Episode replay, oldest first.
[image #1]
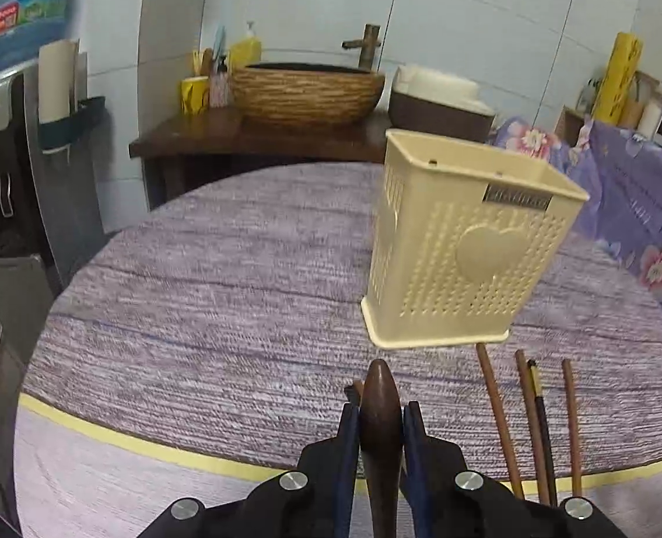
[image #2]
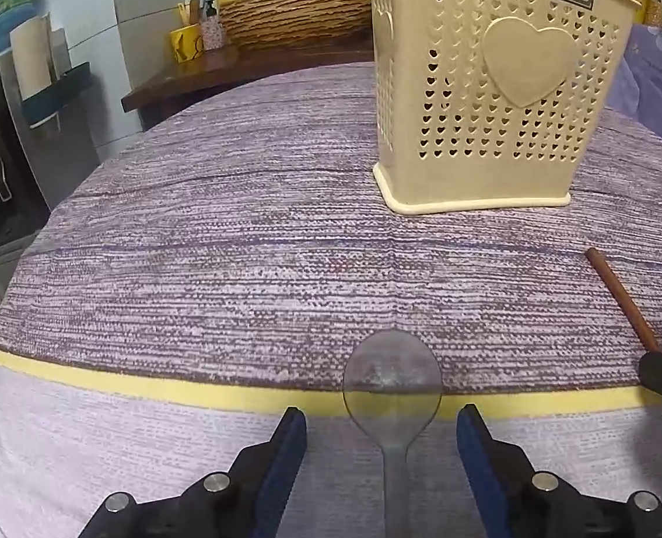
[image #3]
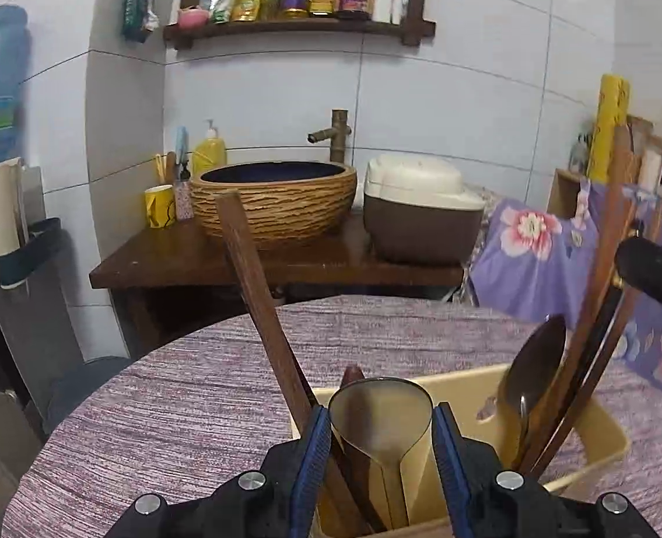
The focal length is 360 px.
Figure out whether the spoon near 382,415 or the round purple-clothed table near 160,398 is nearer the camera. The spoon
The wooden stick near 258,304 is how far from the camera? 11.2 cm
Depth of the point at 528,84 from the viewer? 93.1 cm
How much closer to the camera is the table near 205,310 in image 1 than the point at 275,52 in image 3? 61.5 cm
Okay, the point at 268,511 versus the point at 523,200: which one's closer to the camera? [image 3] The point at 268,511
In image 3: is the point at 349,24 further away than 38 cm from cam Yes
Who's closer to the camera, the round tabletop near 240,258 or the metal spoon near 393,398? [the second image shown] The metal spoon
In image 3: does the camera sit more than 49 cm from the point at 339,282 Yes
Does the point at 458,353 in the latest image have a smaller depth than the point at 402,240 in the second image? No
